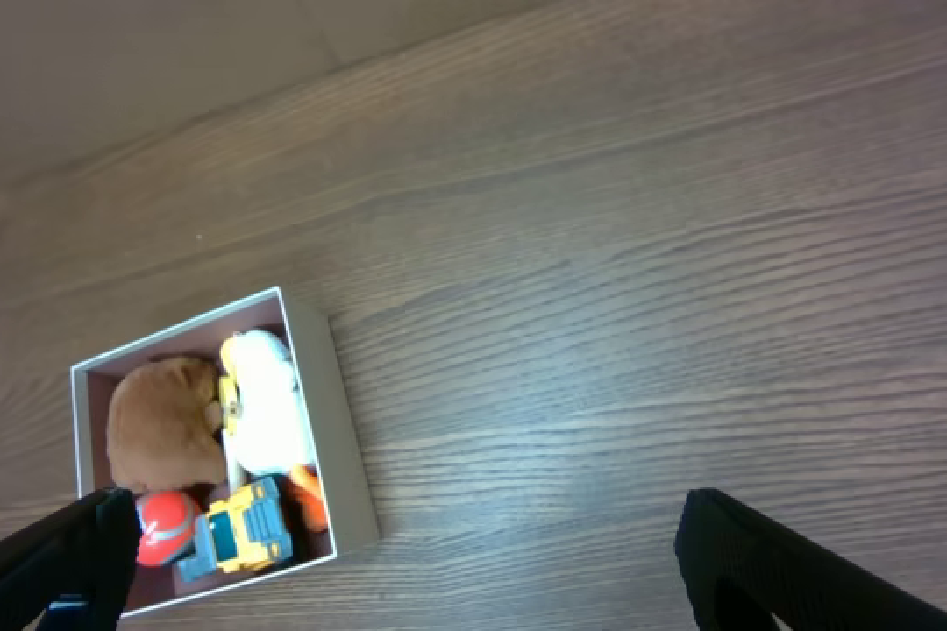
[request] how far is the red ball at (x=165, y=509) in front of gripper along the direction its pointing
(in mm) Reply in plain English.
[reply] The forward distance from the fingertips along the gripper's pointing direction to the red ball at (x=165, y=509) is 253 mm.
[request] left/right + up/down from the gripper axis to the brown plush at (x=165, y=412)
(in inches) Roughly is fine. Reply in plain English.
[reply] The sideways and vertical offset from the gripper's axis to the brown plush at (x=165, y=412) is 7 in to the left and 7 in down.
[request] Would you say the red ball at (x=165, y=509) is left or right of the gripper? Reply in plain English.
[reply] The side of the gripper that the red ball at (x=165, y=509) is on is the left.
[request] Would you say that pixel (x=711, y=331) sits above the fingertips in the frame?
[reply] Yes.
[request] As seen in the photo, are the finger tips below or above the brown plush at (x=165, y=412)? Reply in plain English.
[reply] The finger tips appear below the brown plush at (x=165, y=412) in the photo.
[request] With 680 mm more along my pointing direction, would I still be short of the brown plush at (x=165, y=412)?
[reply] no
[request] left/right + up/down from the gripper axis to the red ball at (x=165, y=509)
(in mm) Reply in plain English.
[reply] Aligning the claw with the red ball at (x=165, y=509) in the end effector's frame takes 178 mm to the left and 239 mm down.
